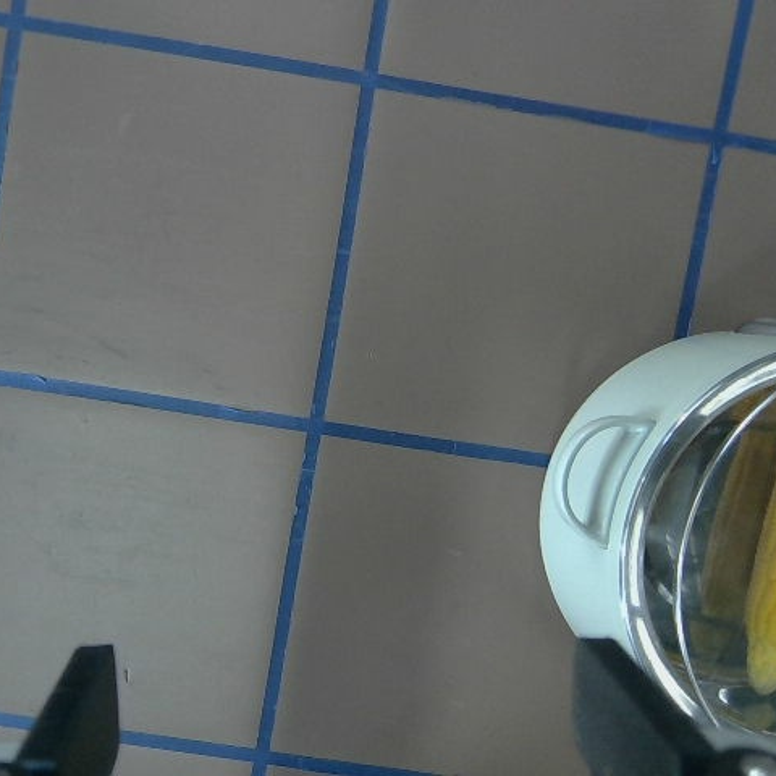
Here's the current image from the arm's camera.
> Along the approach axis, how far is the corn at x=770, y=597 ahead of the jaws?
27.3 cm
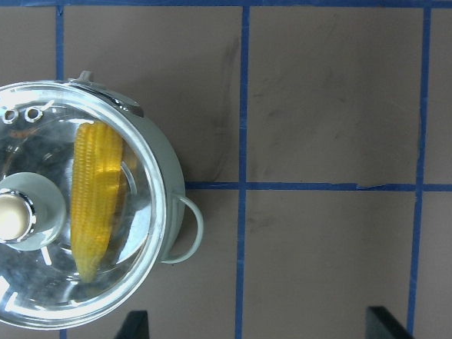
> Along the approach axis, how far is the corn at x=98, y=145 ahead of the jaws?
20.5 cm
